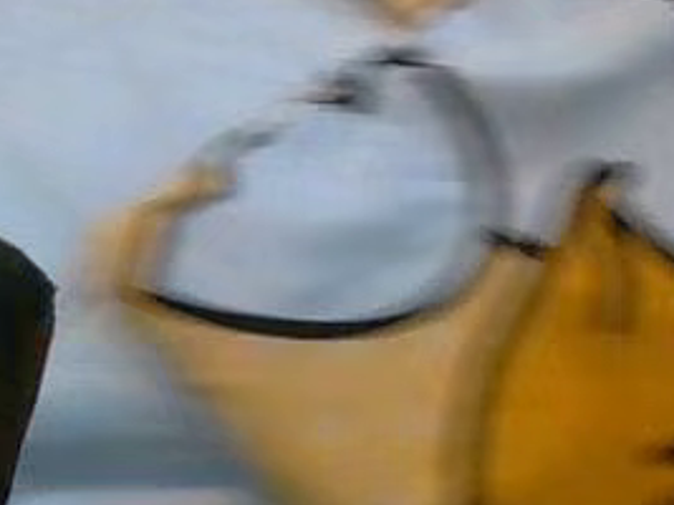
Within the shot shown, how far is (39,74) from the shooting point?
36.1 centimetres

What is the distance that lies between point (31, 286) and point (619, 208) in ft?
0.712

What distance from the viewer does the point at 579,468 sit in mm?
279

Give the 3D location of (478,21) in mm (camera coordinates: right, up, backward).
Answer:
(45, 73, -323)

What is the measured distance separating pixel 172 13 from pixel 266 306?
0.478ft

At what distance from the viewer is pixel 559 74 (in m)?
0.296

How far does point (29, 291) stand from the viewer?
0.317 ft

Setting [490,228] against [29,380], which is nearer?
[29,380]

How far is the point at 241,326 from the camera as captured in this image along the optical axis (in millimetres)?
290

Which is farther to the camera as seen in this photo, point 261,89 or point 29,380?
point 261,89

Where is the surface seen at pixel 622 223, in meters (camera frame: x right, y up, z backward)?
(0.079, 0.008, -0.284)

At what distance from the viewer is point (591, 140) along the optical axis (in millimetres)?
291

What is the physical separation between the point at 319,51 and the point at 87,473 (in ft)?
0.533

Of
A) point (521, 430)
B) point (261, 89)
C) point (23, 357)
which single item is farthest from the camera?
point (261, 89)

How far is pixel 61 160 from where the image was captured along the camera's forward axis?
0.334 meters

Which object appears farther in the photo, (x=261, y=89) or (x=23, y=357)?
(x=261, y=89)

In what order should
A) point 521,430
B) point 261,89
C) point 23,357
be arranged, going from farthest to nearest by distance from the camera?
point 261,89, point 521,430, point 23,357

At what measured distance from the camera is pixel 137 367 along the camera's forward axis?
0.972 feet

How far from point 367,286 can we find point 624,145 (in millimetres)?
83

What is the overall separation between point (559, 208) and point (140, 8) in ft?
0.608

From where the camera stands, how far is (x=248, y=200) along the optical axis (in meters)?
0.304

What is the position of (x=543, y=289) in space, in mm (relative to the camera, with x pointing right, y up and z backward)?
(58, -10, -290)

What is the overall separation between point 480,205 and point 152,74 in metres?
0.131
